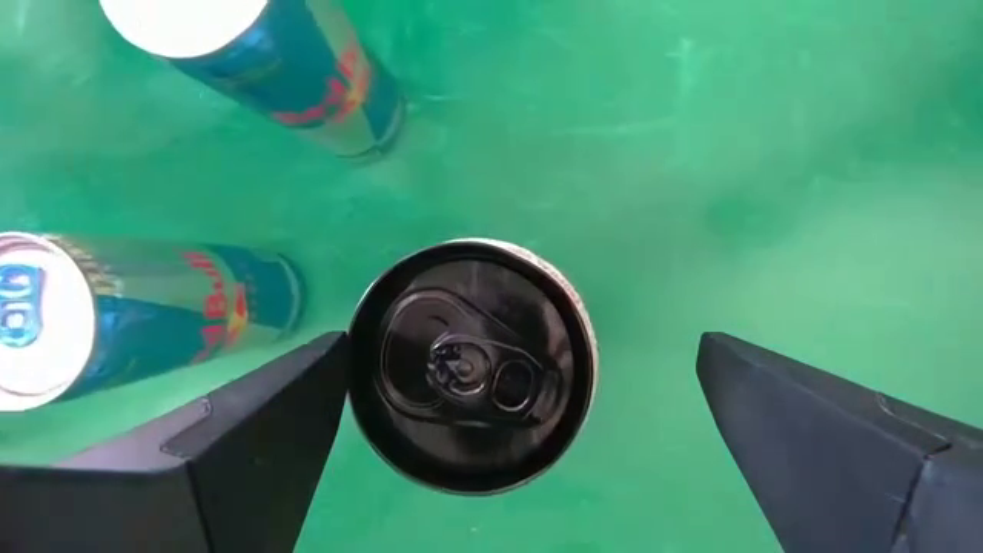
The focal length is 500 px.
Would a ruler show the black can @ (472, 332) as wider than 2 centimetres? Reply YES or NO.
YES.
